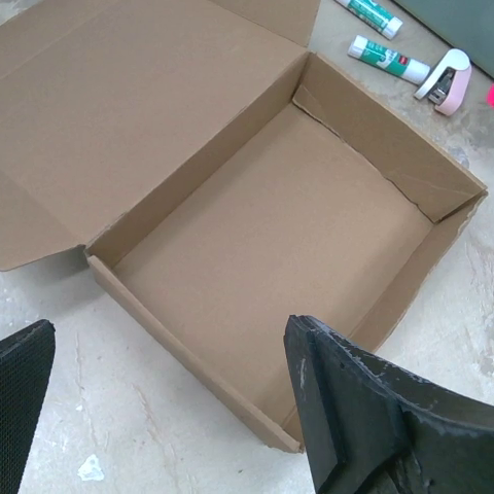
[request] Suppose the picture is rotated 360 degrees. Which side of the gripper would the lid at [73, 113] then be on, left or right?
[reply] left
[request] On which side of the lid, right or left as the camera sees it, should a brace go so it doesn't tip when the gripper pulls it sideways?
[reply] right
